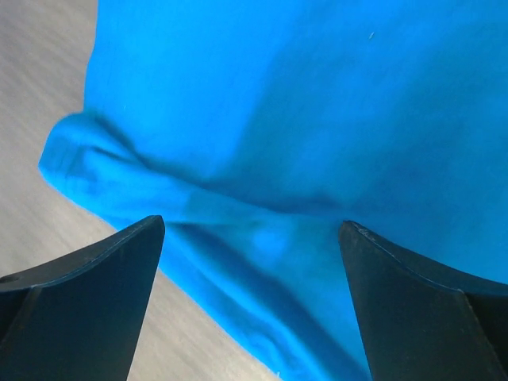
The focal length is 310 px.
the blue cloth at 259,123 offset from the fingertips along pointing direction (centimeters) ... 5
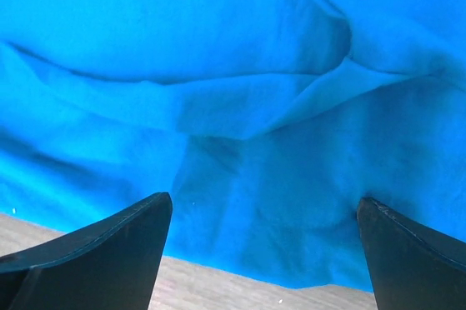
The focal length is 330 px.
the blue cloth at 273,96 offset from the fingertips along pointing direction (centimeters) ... 3
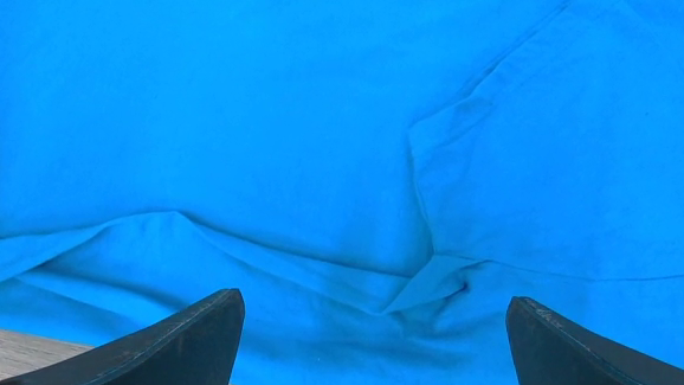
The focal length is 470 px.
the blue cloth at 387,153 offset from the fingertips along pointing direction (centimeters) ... 15
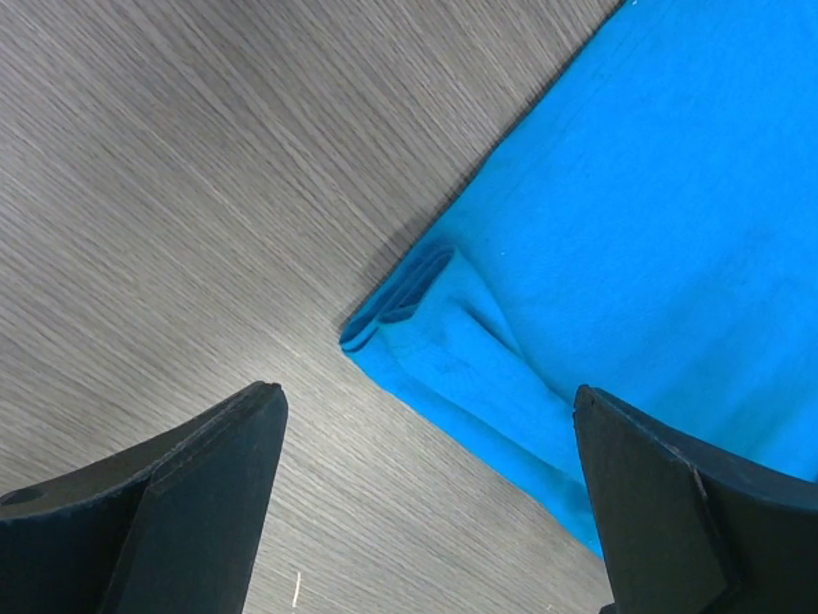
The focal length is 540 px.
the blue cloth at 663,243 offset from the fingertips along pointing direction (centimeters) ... 14
